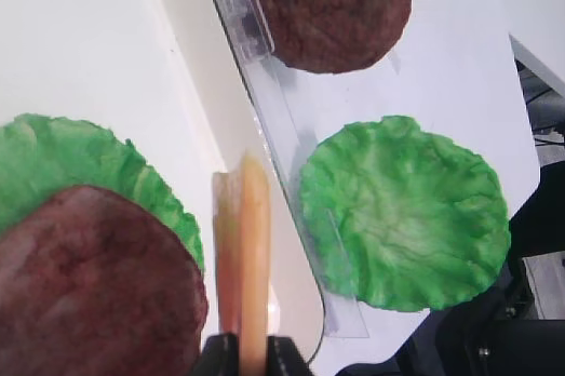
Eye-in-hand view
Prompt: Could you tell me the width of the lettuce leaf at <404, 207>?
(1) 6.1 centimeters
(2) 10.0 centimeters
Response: 2

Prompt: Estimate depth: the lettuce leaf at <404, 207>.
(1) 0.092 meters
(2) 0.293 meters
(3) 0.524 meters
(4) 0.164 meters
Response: 2

